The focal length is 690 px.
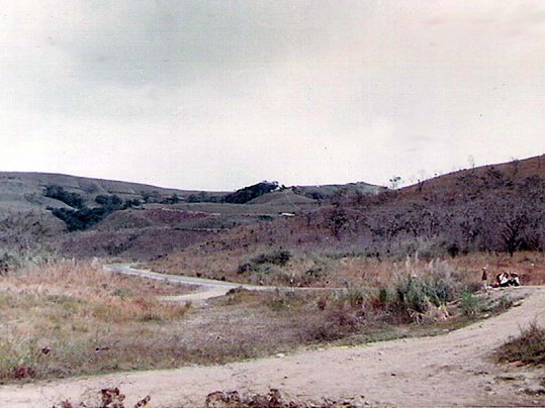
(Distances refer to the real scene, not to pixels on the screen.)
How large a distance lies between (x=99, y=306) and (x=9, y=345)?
643 cm

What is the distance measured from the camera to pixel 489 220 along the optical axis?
38.3 metres

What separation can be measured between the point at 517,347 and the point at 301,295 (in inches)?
515

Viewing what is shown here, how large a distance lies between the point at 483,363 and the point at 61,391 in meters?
6.17

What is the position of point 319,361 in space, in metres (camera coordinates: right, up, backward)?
(0.80, -2.71, -11.80)

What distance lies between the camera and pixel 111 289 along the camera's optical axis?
961 inches

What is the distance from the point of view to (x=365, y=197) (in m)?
71.7

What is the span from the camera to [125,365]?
1172 cm

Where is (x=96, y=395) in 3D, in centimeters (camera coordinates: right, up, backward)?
(-230, -251, -900)

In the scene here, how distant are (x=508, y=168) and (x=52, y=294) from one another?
58.9m

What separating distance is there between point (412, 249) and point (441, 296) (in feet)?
64.5

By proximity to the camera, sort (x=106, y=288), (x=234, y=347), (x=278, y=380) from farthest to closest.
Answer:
1. (x=106, y=288)
2. (x=234, y=347)
3. (x=278, y=380)

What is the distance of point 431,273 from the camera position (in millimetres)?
18793

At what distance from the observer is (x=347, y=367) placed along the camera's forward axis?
11045mm

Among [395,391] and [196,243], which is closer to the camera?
[395,391]

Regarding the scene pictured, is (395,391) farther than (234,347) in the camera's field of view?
No

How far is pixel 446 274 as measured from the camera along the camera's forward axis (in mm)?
18899

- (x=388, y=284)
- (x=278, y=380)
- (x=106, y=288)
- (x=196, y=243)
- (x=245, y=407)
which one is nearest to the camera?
(x=245, y=407)

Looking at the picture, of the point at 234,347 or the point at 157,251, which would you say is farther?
the point at 157,251

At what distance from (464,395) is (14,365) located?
706 cm

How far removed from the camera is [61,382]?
34.6 ft

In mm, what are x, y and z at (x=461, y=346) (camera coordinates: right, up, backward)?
(3264, -2470, -11802)

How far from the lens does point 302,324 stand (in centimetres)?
1701
